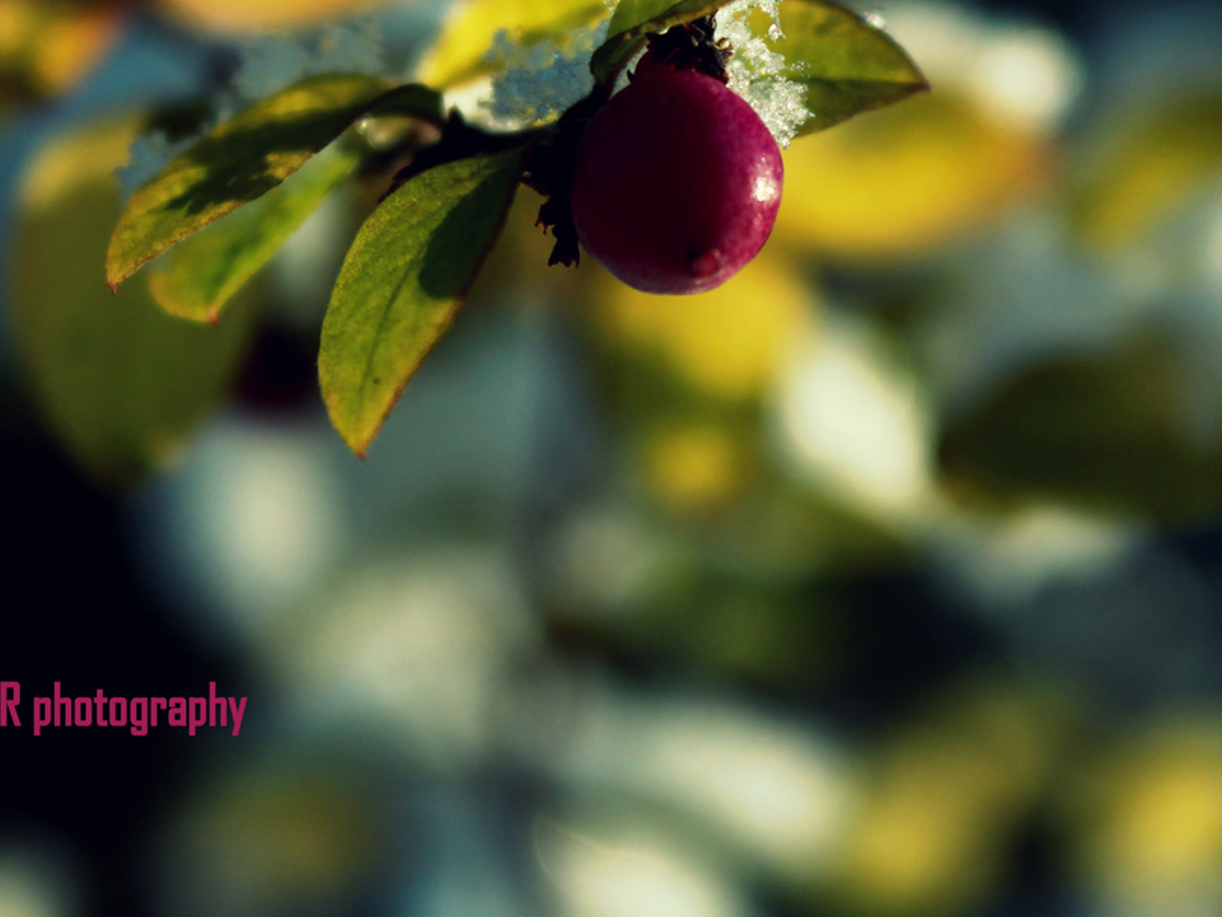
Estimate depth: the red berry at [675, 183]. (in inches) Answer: Approx. 2.6in
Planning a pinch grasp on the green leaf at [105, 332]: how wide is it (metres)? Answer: Approx. 0.011m
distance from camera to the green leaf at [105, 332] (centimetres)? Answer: Approx. 8.6cm
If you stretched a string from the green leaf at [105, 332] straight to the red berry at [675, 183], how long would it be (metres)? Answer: Approx. 0.033m
